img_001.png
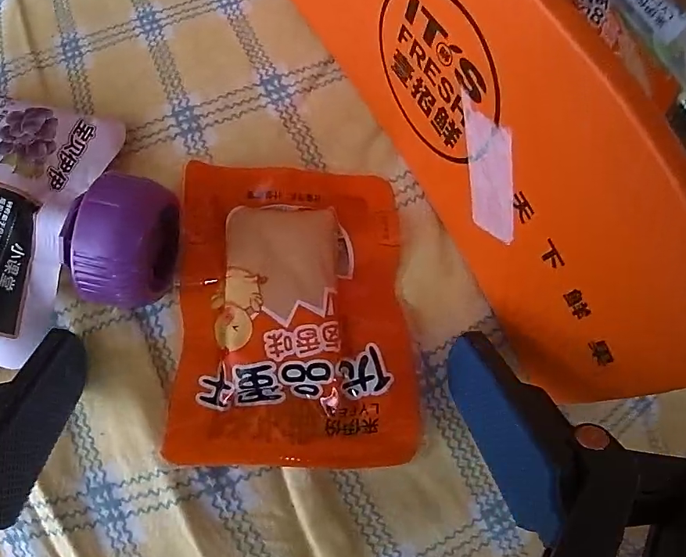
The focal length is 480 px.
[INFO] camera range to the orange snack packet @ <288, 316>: 0.112m
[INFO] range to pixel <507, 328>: 0.125m
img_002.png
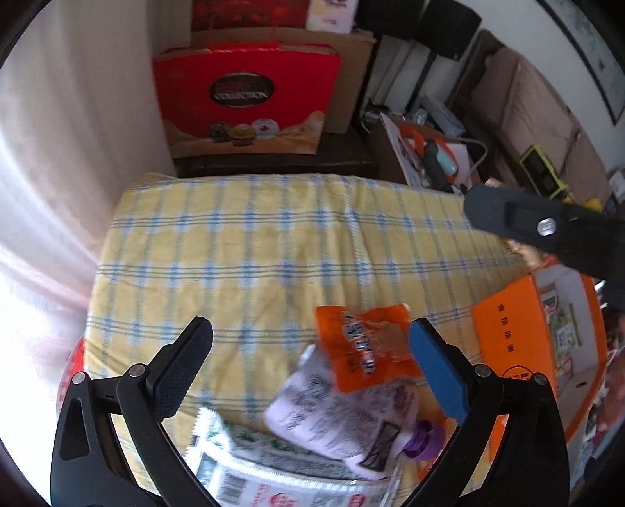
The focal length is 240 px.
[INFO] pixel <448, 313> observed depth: 0.180m
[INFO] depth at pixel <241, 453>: 0.097m
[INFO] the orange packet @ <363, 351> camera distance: 0.132m
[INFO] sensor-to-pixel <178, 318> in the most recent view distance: 0.145m
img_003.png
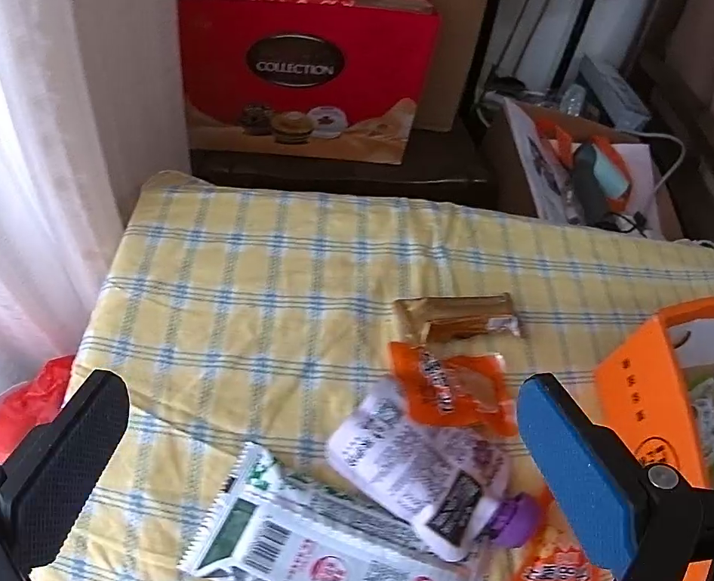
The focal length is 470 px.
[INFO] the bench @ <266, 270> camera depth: 0.304m
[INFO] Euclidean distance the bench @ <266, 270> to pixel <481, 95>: 0.758m
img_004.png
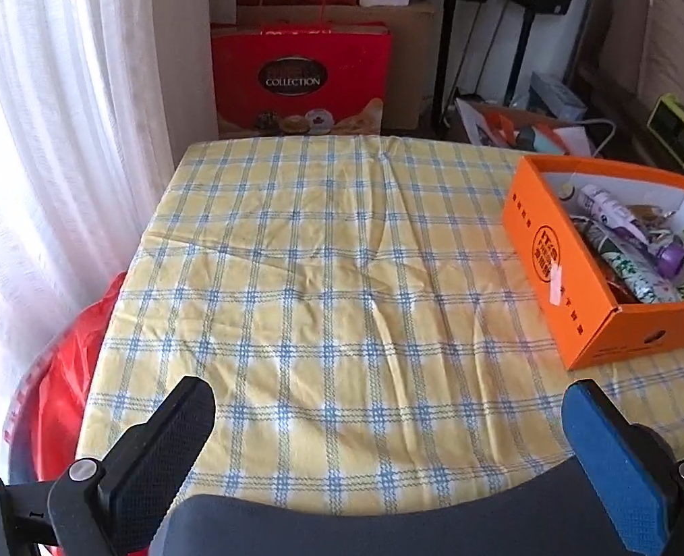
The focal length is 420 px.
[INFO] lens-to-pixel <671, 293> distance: 0.265m
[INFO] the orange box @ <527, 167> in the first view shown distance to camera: 0.089m
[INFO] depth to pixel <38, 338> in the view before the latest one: 0.357m
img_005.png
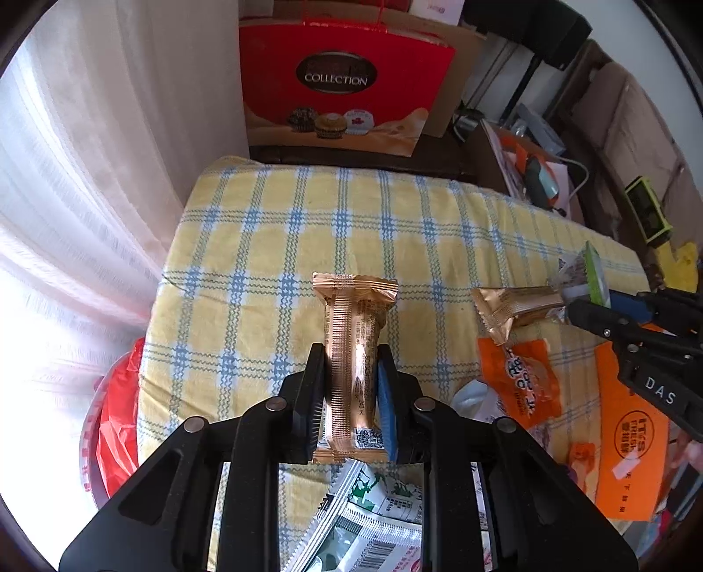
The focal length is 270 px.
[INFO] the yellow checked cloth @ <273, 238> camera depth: 0.159m
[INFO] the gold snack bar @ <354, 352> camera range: 0.106m
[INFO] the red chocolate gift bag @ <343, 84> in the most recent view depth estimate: 0.322m
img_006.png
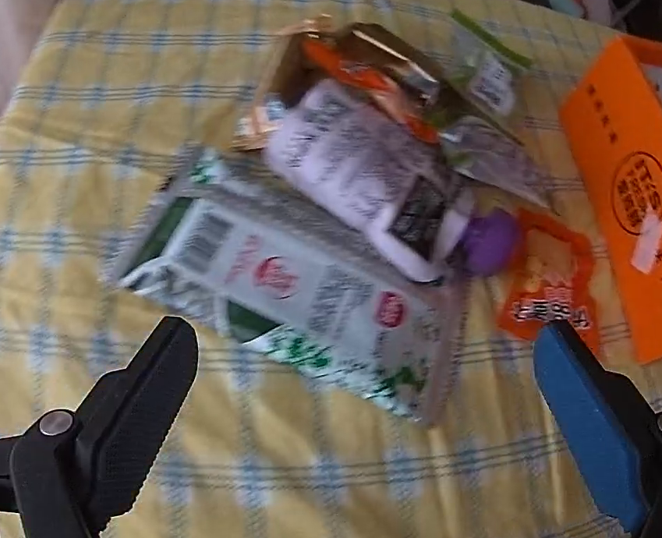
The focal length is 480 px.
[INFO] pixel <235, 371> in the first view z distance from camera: 0.108m
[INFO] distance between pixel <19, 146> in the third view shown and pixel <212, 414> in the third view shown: 0.194m
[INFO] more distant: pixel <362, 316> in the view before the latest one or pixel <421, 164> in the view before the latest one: pixel <421, 164> in the view before the latest one
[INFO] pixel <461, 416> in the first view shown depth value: 0.122m
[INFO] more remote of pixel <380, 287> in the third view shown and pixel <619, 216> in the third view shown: pixel <619, 216> in the third view shown
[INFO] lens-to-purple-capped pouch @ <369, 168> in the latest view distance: 0.200m
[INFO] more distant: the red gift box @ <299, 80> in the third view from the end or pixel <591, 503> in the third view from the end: the red gift box @ <299, 80> in the third view from the end
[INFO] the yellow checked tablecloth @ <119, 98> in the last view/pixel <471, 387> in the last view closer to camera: pixel <471, 387> in the last view
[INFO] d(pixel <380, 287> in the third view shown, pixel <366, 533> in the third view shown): 0.158m
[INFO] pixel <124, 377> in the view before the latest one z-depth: 0.202m
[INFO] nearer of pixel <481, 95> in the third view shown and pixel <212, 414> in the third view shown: pixel <212, 414> in the third view shown
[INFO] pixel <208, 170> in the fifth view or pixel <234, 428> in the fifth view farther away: pixel <208, 170> in the fifth view
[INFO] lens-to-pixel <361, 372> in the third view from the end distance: 0.266m
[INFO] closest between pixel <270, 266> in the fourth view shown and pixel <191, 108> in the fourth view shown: pixel <270, 266> in the fourth view shown
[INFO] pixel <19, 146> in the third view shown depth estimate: 0.210m
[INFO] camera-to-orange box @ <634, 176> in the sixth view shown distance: 0.215m
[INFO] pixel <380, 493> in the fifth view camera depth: 0.096m
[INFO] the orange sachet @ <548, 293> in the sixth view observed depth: 0.212m
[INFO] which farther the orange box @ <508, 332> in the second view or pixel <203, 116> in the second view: pixel <203, 116> in the second view
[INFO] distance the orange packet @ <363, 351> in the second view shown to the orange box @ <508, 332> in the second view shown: 0.127m
